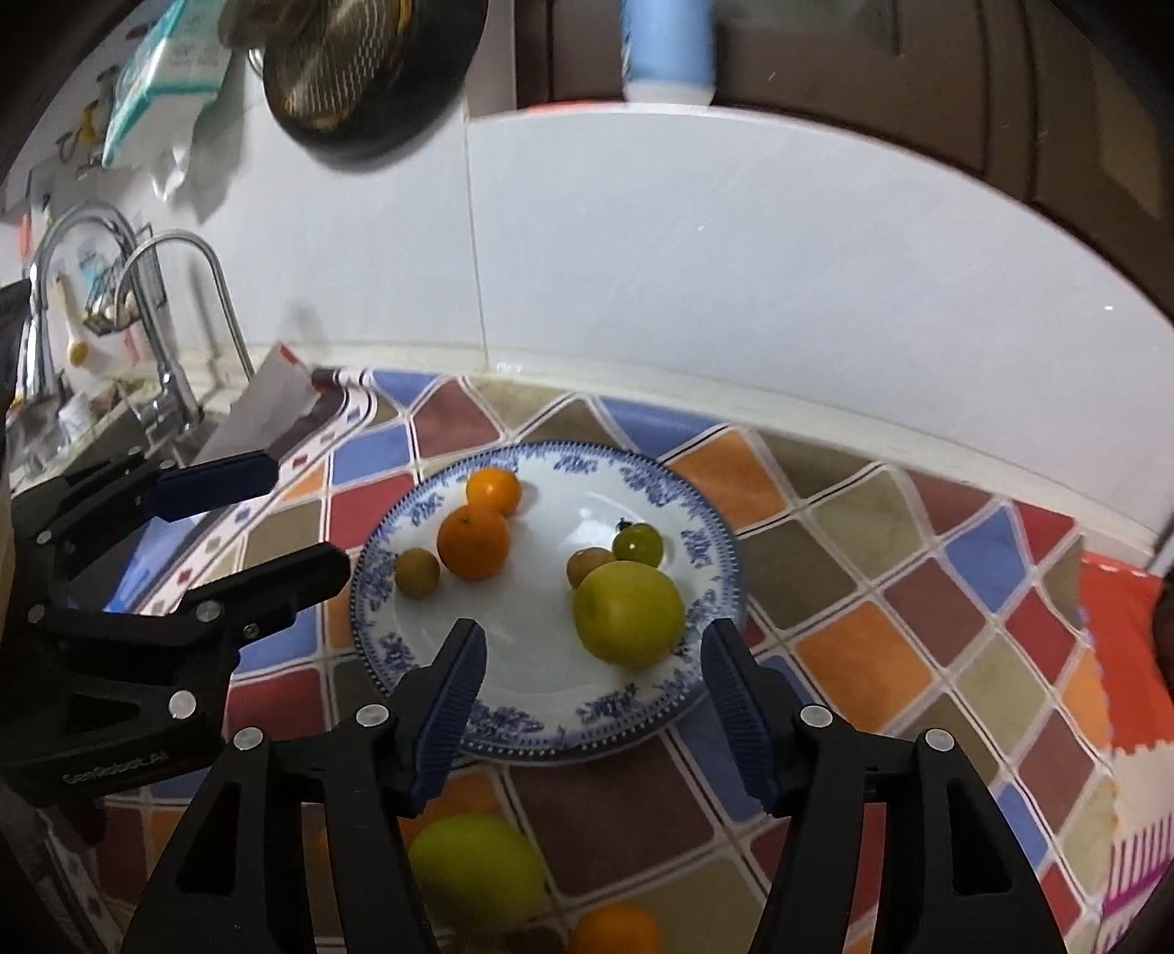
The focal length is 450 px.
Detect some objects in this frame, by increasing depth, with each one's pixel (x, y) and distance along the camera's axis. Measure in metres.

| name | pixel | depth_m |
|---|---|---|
| green apple | [630, 614] | 0.185 |
| blue and white plate | [543, 697] | 0.194 |
| small brown fruit | [416, 571] | 0.228 |
| orange fruit | [472, 542] | 0.232 |
| small brown fruit | [584, 561] | 0.232 |
| green cherry tomato | [642, 543] | 0.241 |
| orange fruit | [498, 489] | 0.272 |

